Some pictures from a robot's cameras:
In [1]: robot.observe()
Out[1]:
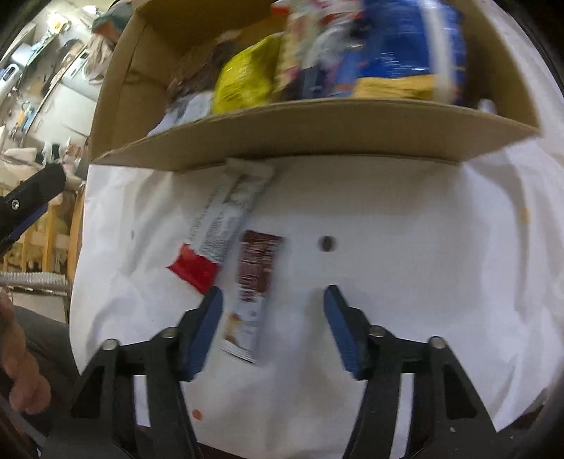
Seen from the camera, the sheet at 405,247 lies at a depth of 11.7 centimetres.
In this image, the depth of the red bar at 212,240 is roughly 14.7 centimetres.
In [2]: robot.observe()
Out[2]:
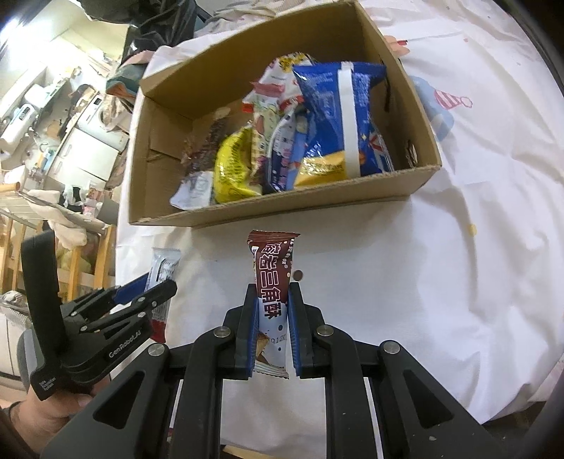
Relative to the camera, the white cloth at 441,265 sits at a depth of 13.9 centimetres.
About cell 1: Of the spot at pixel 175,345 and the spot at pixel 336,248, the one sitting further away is the spot at pixel 336,248.
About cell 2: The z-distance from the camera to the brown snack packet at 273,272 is 11.2 centimetres.
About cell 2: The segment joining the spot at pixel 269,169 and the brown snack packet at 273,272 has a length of 9.9 centimetres.
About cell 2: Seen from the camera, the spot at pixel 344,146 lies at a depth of 12.9 centimetres.
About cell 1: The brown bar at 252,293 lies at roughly 13.3 centimetres from the camera.
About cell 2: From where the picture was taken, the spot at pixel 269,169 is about 17.8 centimetres away.
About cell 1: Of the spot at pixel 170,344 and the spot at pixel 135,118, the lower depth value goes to the spot at pixel 170,344.
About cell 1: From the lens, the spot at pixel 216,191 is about 15.6 centimetres away.
